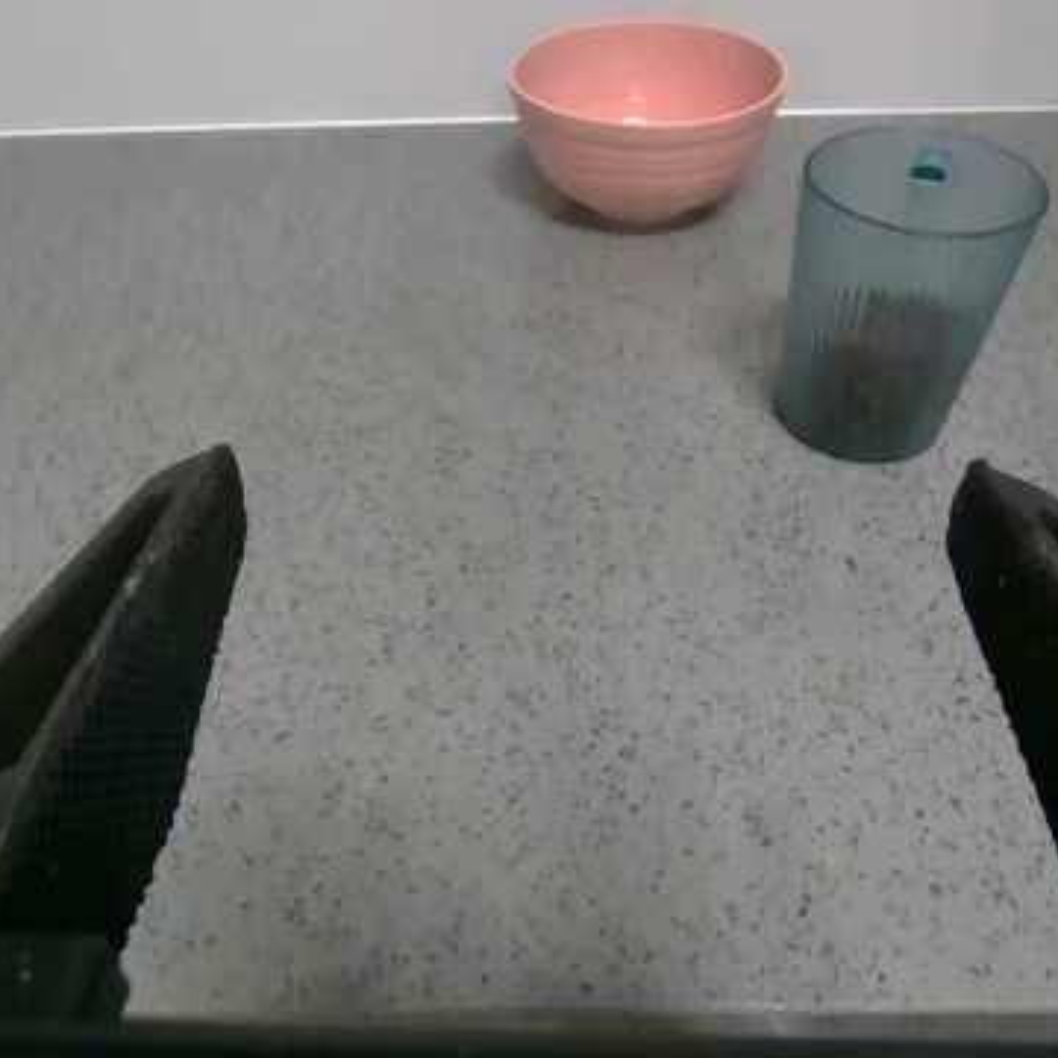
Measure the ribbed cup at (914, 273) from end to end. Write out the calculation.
Real size ~ 13.0 cm
Edges: (891, 459), (933, 129)
Apparent size = sqrt((933 - 891)**2 + (459 - 129)**2) = 333 px
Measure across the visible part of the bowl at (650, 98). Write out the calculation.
Real size ~ 12.5 cm
Edges: (521, 121), (768, 121)
Apparent size = 768 - 521 = 247 px
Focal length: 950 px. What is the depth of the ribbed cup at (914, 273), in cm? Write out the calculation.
Depth = focal length * real size / apparent size = 950 * 13.0 / 333 = 37.1 cm
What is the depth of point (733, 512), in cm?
37.4
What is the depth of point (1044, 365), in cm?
43.3
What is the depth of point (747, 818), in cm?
28.4
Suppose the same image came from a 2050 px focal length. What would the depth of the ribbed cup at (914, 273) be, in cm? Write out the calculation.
Depth = focal length * real size / apparent size = 2050 * 13.0 / 333 = 80.0 cm
